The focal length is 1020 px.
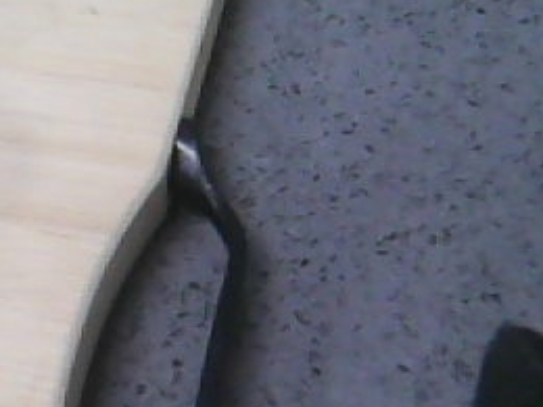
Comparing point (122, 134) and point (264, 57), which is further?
point (264, 57)

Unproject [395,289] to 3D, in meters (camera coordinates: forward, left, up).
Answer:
(0.219, -0.026, -0.018)

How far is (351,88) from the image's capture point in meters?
0.252

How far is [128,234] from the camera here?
205 mm

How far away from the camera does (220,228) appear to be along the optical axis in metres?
0.213

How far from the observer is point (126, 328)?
209 millimetres

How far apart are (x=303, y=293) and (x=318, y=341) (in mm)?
11

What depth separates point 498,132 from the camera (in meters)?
0.246

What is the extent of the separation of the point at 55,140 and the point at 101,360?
0.047 meters

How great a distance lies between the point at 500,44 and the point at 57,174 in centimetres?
12.0

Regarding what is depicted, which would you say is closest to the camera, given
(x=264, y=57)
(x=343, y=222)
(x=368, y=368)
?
(x=368, y=368)

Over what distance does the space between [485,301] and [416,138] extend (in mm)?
44

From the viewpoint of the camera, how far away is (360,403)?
20.3 centimetres

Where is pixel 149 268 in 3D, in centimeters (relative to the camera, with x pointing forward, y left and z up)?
(21.8, 2.6, -1.4)

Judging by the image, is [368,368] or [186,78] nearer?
[368,368]

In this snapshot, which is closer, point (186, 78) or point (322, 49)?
point (186, 78)

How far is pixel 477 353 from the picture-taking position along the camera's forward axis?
21.1 cm

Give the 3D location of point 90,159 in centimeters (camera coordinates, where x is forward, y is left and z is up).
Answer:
(21.3, 3.8, 0.9)

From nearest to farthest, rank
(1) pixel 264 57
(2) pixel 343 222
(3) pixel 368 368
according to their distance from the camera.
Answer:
(3) pixel 368 368, (2) pixel 343 222, (1) pixel 264 57

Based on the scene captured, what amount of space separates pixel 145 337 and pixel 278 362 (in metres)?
0.027

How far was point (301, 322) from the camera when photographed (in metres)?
0.213

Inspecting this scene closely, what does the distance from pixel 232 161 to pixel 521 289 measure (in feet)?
0.223

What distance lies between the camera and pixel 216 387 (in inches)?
7.56
